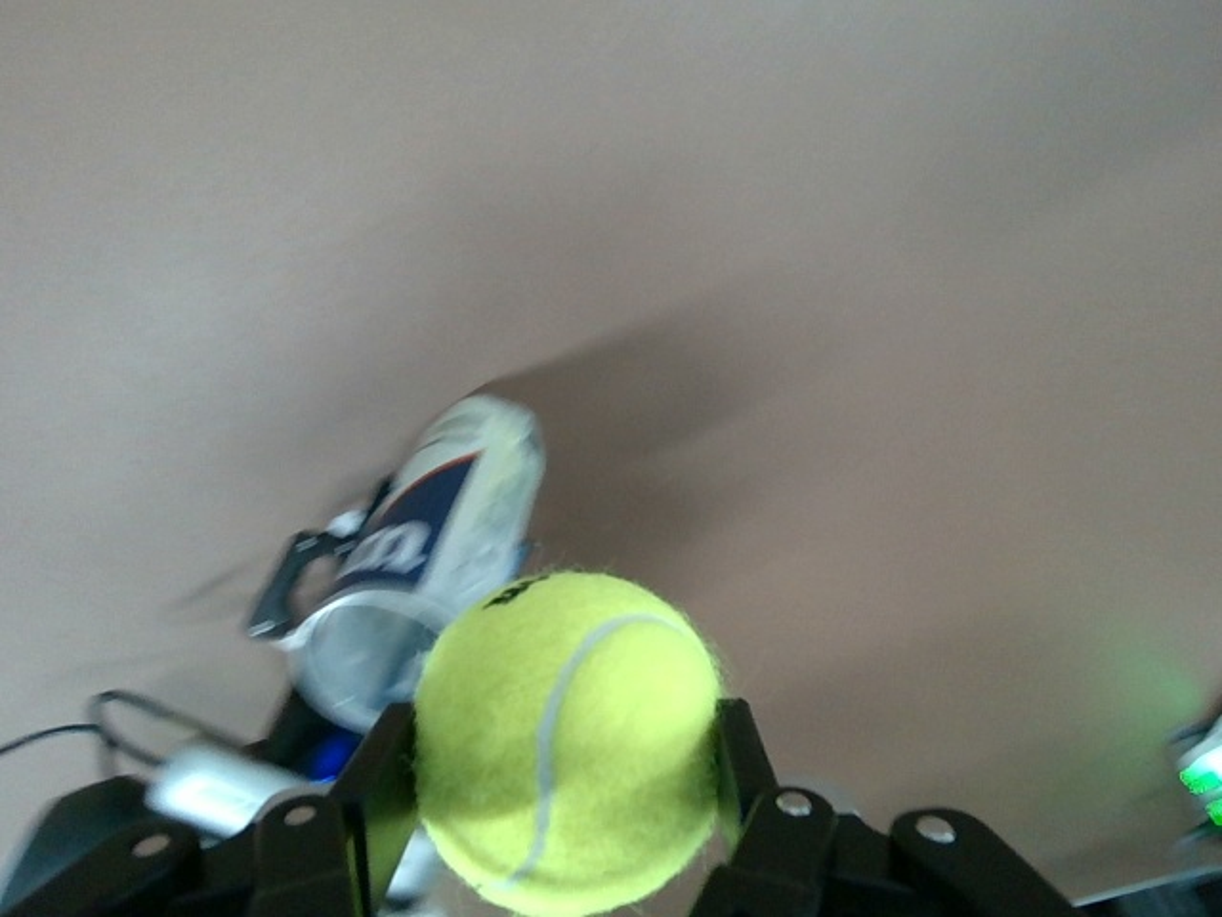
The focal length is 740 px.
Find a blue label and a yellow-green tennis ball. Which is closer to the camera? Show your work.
Blue label: at (392, 554), depth ≈ 30.9 cm
Yellow-green tennis ball: at (566, 698), depth ≈ 12.8 cm
Depths: 12.8 < 30.9
Closer: yellow-green tennis ball
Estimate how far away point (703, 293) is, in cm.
43.1
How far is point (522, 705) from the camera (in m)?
0.128
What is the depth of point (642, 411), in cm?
46.7
